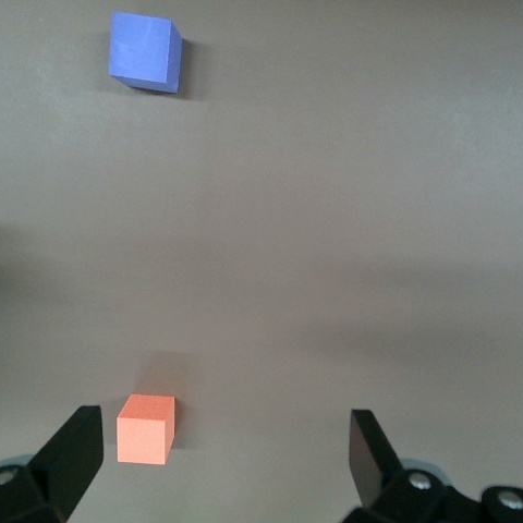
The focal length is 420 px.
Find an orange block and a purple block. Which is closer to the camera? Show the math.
Orange block: at (147, 428), depth ~ 52.2 cm
Purple block: at (144, 51), depth ~ 42.4 cm
Depths: 42.4 < 52.2
Closer to the camera: purple block
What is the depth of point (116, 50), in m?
0.424
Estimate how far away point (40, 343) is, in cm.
55.9
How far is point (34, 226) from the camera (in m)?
0.524
